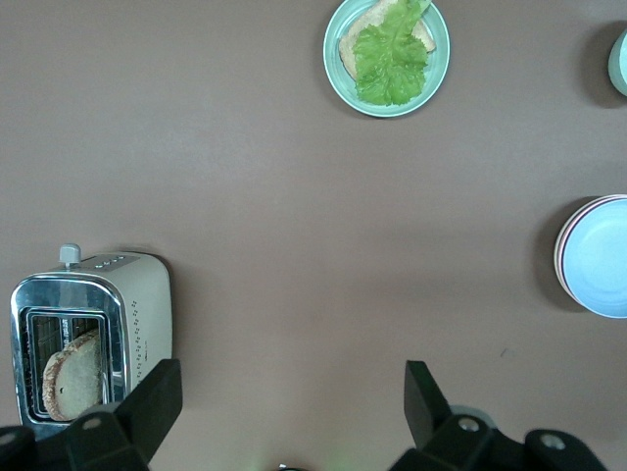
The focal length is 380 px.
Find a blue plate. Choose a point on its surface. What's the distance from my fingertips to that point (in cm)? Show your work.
Where the fingertips would meet: pixel (292, 383), depth ≈ 16.4 cm
Blue plate: pixel (600, 257), depth ≈ 65.5 cm
Forward = object depth − fingertip depth = 65.5 − 16.4 = 49.1 cm
Right of the fingertips ≈ 50.4 cm
Down from the fingertips ≈ -3.1 cm
Straight-line distance = √(forward² + right² + down²) = √(49.1² + 50.4² + (-3.1)²) = 70.4 cm
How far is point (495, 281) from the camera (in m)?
0.68
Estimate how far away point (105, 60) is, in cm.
61.9
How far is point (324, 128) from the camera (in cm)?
63.7
